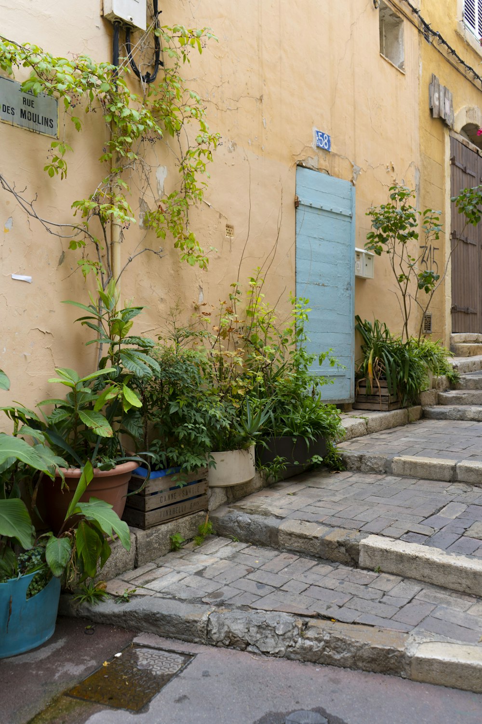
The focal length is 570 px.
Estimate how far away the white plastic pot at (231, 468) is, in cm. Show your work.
Edges: (208, 469), (255, 469)
Physical span: about 33.2 cm
Apparent span = 255 - 208 = 47 px
Depth = focal length * physical span / apparent span = 570 * 33.2 / 47 = 402.6 cm
